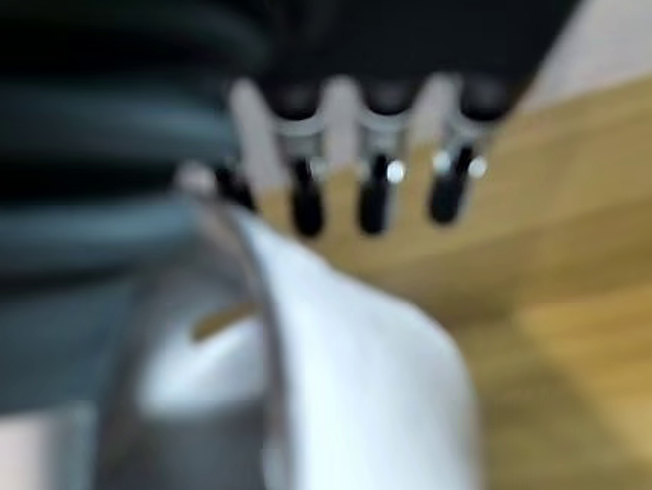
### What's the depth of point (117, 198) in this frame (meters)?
0.064 m.

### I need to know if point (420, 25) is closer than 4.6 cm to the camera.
No.

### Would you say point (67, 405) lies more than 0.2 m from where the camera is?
No.

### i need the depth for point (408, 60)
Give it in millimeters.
84 mm.

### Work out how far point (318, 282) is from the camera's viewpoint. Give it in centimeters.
10.1 cm.

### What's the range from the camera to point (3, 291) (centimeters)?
6.9 cm.

